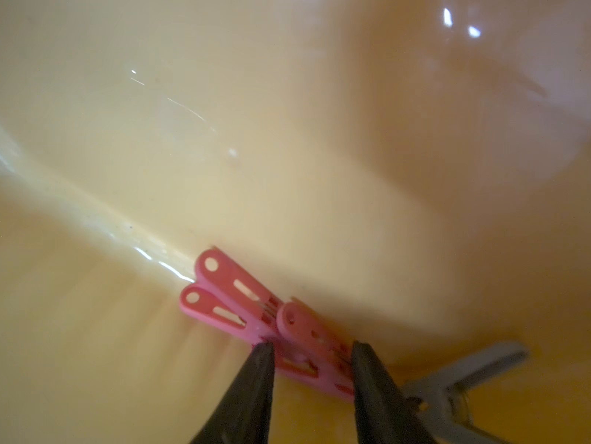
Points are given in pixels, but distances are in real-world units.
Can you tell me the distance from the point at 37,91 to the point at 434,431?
178 mm

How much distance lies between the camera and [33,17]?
78mm

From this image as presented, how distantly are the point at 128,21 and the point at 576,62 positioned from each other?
11.2 centimetres

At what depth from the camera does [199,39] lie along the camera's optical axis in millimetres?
69

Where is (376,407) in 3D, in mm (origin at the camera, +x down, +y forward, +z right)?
(47, 67, 22)

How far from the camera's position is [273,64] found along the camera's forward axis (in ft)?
0.22

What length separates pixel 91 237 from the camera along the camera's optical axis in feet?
0.38

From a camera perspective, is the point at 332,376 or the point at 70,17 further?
the point at 332,376

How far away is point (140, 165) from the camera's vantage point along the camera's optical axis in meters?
0.10

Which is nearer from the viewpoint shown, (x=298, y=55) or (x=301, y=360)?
(x=298, y=55)

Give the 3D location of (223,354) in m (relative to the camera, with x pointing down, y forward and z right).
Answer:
(0.053, 0.111, -0.030)

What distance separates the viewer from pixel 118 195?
10.8cm

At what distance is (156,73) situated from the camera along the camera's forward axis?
7.7 centimetres

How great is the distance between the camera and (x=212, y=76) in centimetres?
7.3

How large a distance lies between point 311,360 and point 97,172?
11.0 cm

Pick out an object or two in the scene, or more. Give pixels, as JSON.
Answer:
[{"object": "grey peg", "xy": [463, 378]}]

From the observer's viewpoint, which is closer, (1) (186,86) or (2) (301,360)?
(1) (186,86)

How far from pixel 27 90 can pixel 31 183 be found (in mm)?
39
